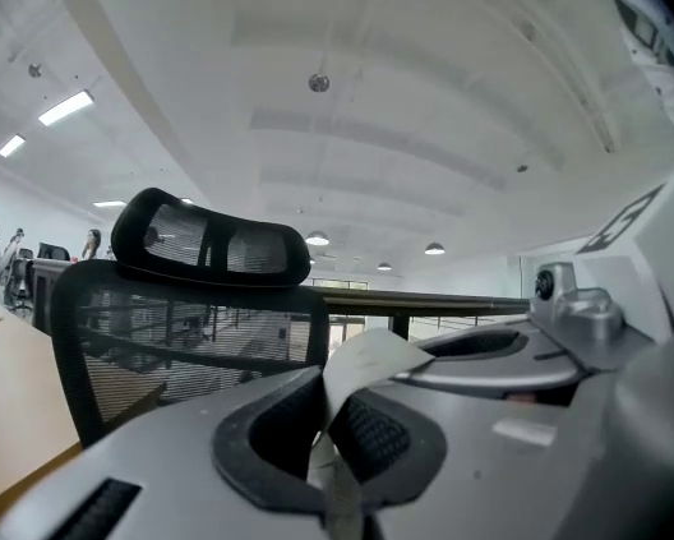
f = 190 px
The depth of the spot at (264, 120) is 2.60 m.
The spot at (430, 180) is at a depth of 4.01 m.
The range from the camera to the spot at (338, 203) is 5.06 m.
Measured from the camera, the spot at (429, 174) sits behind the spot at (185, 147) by 2.51 m.
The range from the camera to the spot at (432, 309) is 0.61 m.
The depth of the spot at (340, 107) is 2.45 m.
